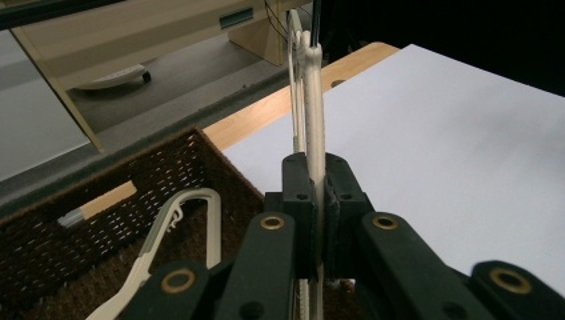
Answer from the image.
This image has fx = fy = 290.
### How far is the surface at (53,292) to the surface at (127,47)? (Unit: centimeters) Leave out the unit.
122.9

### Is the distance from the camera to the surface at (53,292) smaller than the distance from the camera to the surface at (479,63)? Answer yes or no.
Yes.

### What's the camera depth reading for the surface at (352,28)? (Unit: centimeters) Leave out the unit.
155.3

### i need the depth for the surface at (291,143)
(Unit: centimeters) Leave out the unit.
49.8

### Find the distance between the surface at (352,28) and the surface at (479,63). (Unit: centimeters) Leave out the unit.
70.6

